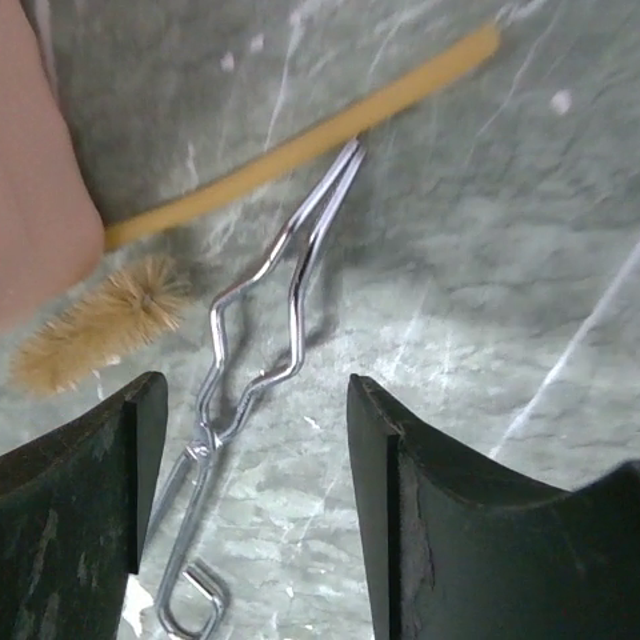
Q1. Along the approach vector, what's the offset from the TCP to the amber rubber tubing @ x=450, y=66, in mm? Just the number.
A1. 65

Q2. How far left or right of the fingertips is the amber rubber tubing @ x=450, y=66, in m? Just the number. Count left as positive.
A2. -0.050

